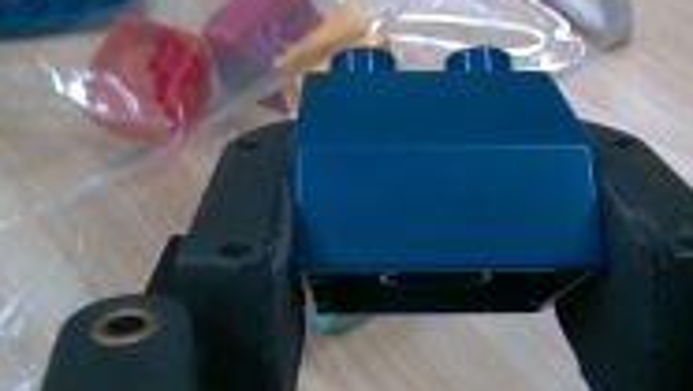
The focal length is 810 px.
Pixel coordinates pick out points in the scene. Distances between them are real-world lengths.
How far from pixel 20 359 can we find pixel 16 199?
0.188ft

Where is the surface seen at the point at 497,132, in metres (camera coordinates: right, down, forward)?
(0.017, -0.007, 0.091)

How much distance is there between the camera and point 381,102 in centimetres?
10.0

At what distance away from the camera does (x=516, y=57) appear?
0.900ft

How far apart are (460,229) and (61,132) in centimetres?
22.8

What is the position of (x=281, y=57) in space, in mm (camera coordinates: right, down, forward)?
(-20, -43, 250)

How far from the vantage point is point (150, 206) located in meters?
0.26

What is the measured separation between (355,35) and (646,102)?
9.7 cm

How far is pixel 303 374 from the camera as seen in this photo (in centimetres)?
22.8

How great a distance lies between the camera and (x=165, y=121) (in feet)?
0.91

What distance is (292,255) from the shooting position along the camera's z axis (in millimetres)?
86

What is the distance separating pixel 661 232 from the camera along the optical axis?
0.07 metres

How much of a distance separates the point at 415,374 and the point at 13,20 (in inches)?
7.86

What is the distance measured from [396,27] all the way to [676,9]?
9.8cm

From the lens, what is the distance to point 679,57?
0.873 ft

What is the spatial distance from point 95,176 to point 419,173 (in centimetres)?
20.6

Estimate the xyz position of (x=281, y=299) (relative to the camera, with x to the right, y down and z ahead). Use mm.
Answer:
(-6, 10, 79)

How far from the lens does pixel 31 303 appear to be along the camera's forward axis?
0.821 ft
